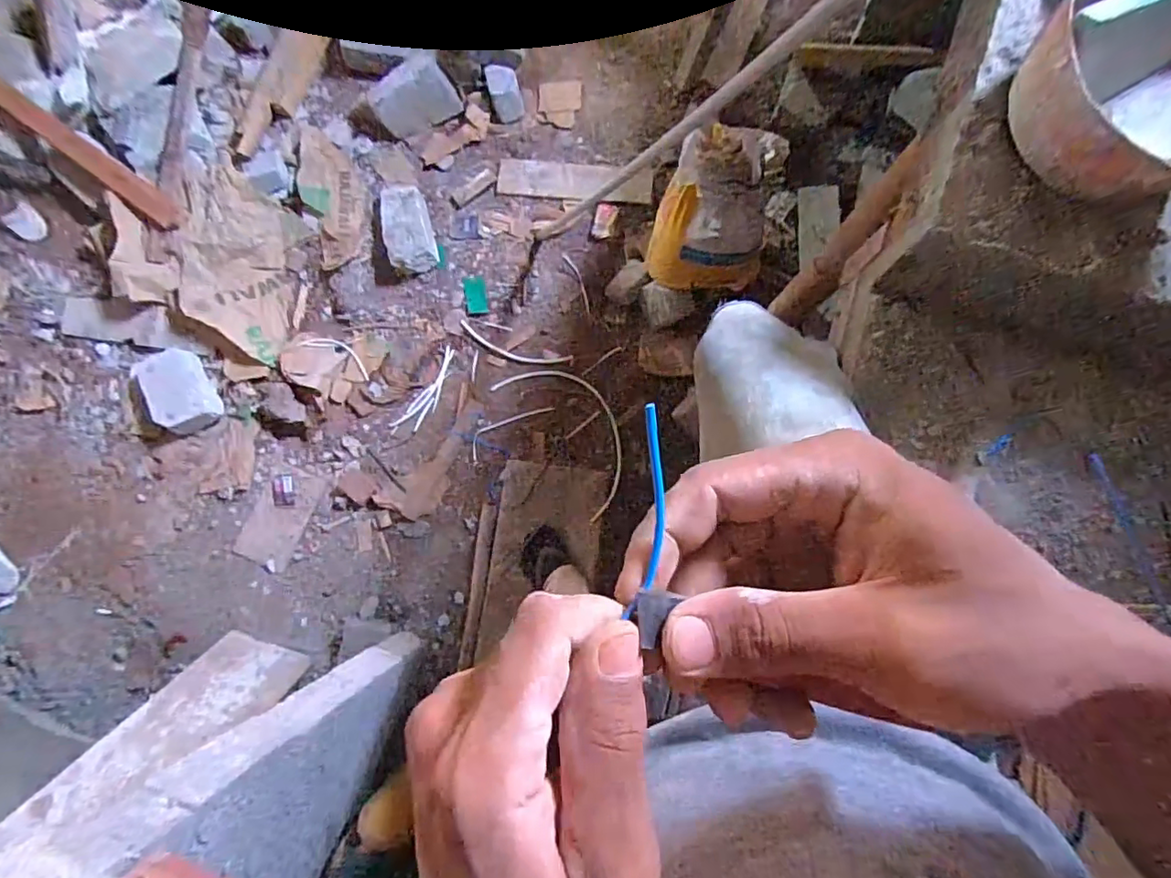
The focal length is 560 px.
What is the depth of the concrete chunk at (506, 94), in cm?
139.8
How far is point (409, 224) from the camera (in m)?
1.378
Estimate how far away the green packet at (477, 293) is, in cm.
142.7
